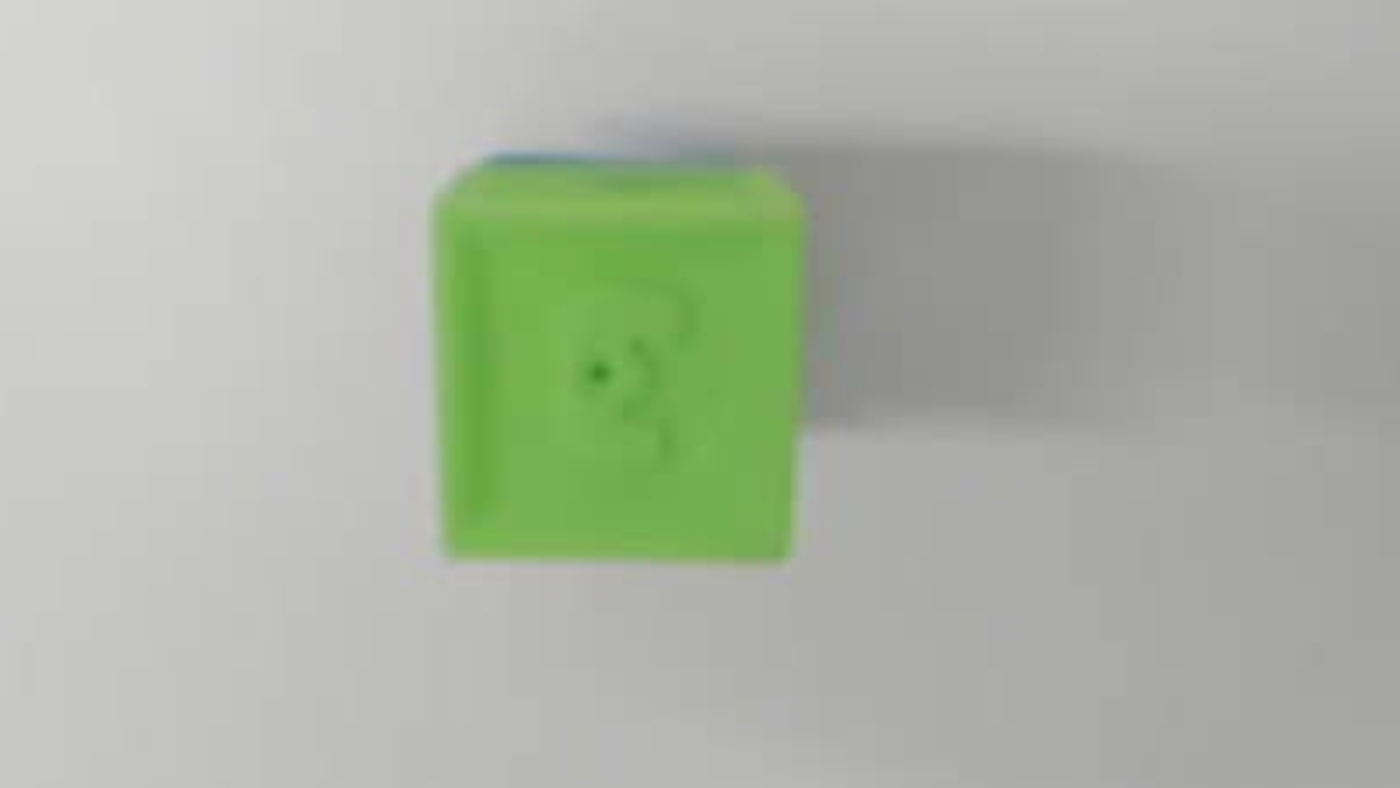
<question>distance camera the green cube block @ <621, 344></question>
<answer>~26 centimeters</answer>
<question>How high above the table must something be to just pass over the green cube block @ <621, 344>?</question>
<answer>~11 centimeters</answer>
